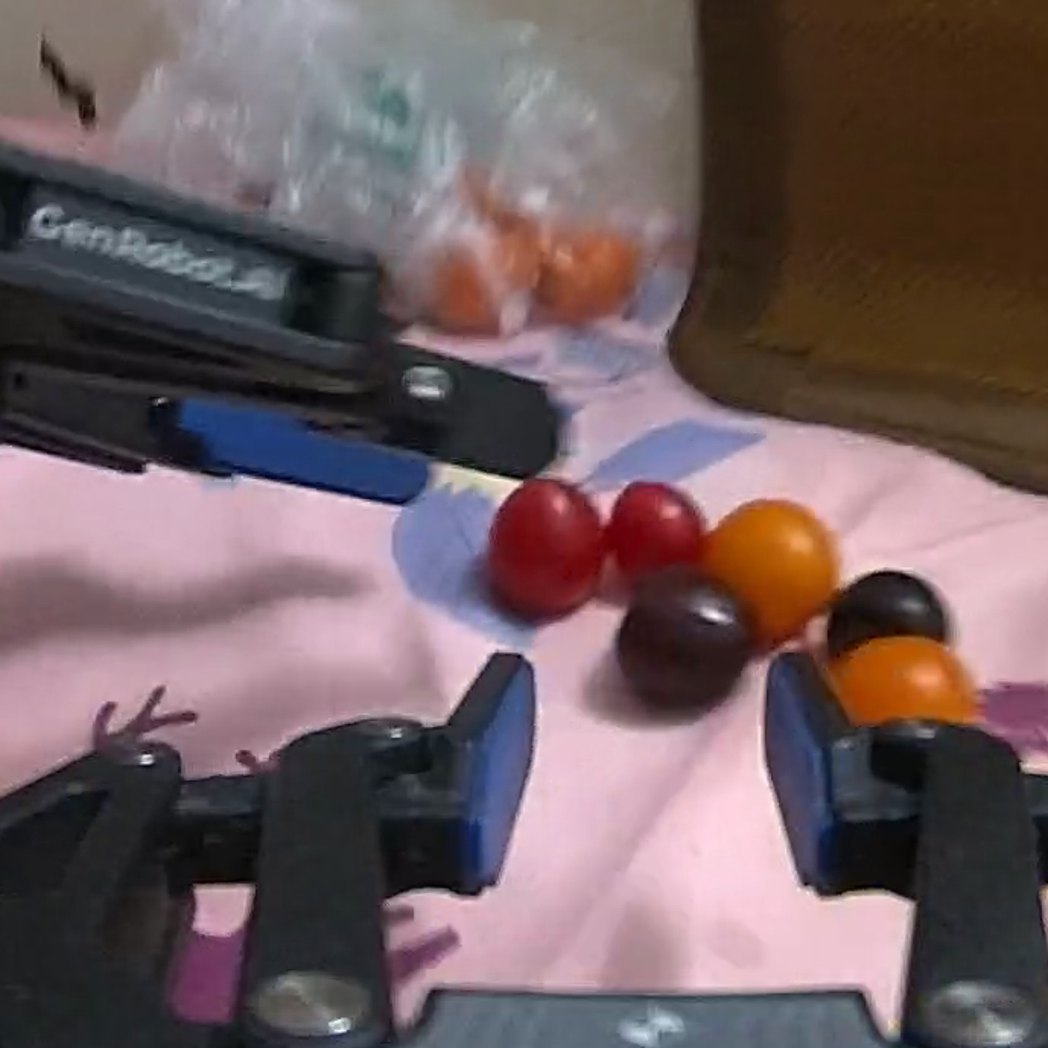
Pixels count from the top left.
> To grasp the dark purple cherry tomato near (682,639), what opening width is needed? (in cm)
~2.8 cm.
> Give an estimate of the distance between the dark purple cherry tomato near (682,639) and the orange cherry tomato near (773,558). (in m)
~0.029 m.
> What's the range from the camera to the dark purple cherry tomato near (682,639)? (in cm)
~22.8 cm.
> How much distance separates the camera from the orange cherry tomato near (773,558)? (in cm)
~24.2 cm.
